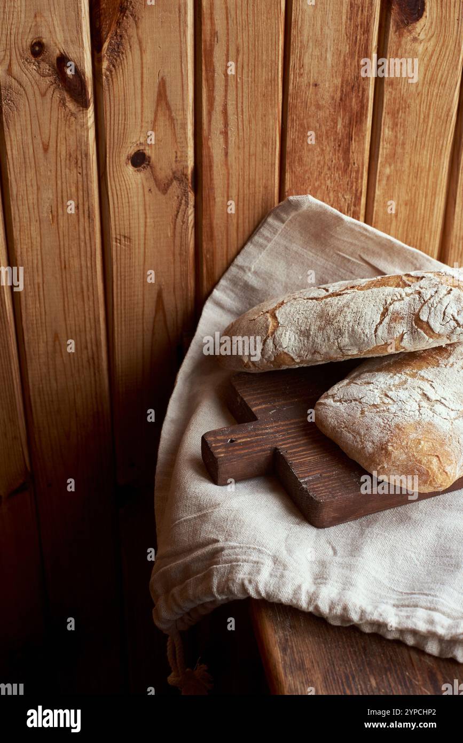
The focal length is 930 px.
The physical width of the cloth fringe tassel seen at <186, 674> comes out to 33 mm.
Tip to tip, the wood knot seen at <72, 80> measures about 60 mm.
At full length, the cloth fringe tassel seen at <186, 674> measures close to 60 mm.
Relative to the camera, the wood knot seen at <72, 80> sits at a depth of 934 mm.
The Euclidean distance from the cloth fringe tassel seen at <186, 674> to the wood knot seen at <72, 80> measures 588 mm.
